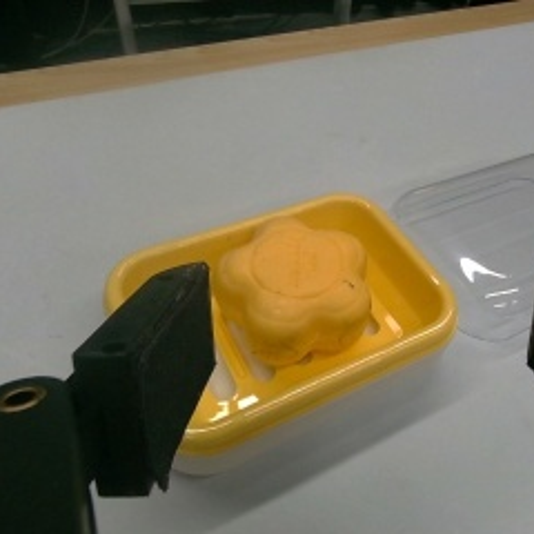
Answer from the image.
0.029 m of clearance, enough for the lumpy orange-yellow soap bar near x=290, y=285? No
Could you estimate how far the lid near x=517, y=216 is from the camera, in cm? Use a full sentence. From the lens, the lid near x=517, y=216 is about 29.5 cm away.
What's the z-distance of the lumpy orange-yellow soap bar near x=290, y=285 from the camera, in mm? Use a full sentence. Relative to the camera, the lumpy orange-yellow soap bar near x=290, y=285 sits at a depth of 184 mm.
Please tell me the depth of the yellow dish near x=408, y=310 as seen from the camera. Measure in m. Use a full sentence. The camera sees the yellow dish near x=408, y=310 at a depth of 0.220 m.
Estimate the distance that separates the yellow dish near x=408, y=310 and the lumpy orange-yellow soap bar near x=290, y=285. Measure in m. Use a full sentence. The 3D distance between the yellow dish near x=408, y=310 and the lumpy orange-yellow soap bar near x=290, y=285 comes to 0.063 m.
